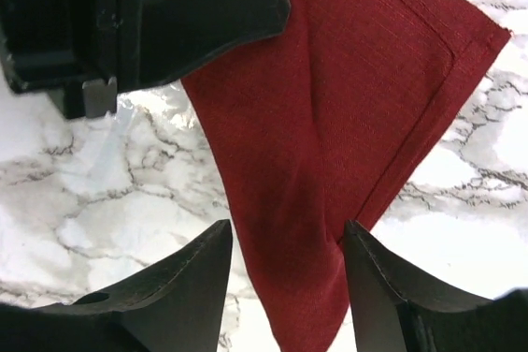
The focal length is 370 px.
Operator: How far must I translate sideways so my jaws align with the dark red napkin at 321,115 (inches)?
Robot: 0.6 in to the right
Operator: By how much should the gripper move forward to bring its tips level with the dark red napkin at 321,115?
A) 2.5 in B) 3.9 in C) 9.3 in D) 6.0 in
Robot: A
